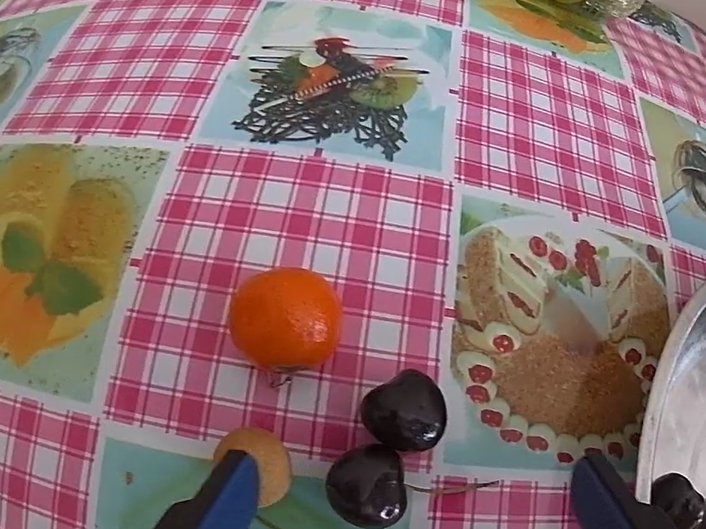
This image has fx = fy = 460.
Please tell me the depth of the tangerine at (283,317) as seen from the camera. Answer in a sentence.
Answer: From the lens, the tangerine at (283,317) is about 13.2 cm away.
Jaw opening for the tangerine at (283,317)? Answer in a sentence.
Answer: The tangerine at (283,317) has a width of 3.5 cm.
